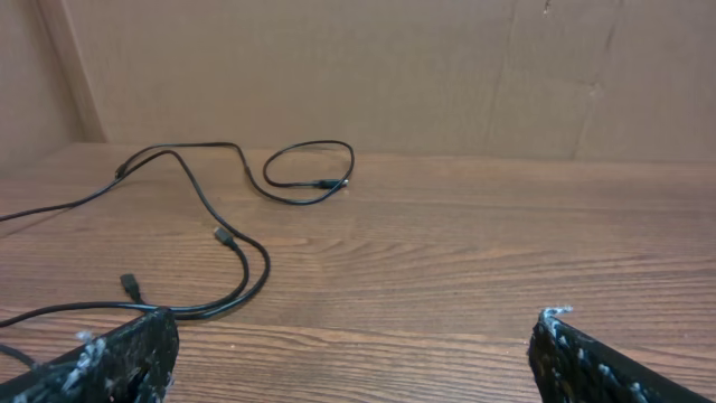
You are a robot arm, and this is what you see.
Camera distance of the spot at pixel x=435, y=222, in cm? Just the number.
43.8
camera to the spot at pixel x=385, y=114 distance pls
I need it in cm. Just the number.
59.4
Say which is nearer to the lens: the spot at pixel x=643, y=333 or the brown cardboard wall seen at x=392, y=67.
spot at pixel x=643, y=333
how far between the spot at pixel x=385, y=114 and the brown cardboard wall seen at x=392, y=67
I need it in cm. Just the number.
7.4
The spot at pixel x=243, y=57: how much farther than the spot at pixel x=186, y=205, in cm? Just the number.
10.1
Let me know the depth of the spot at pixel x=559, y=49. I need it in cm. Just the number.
52.9
